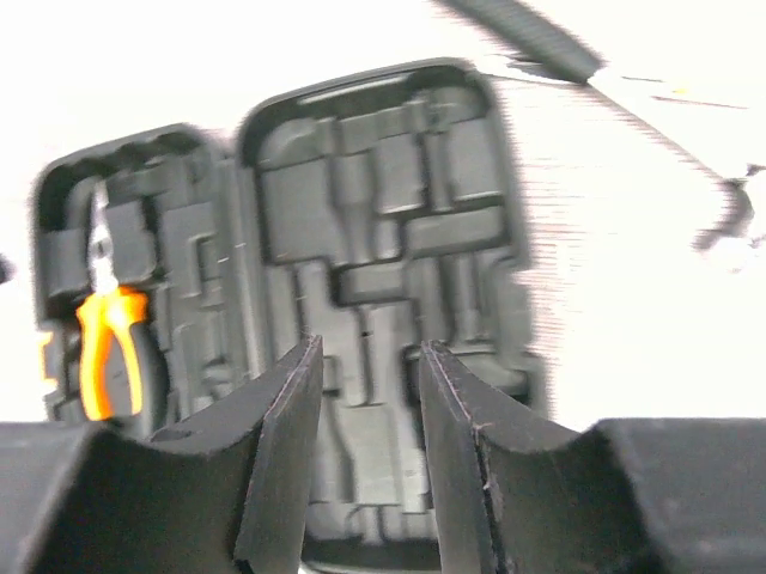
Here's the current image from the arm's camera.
### What lateral correction lines the TCP up with the pliers @ 110,311 in centimetres?
16.4 left

### Is the gripper lined up with the black tool case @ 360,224 to within 1.9 centimeters?
no

### Along the gripper's pointing direction, would the pliers @ 110,311 lie beyond a 19 centimeters advance?
no

### How far is the black tool case in front of your fingers, counting only the direction they point in centimetres? Leave out the unit.
10.6

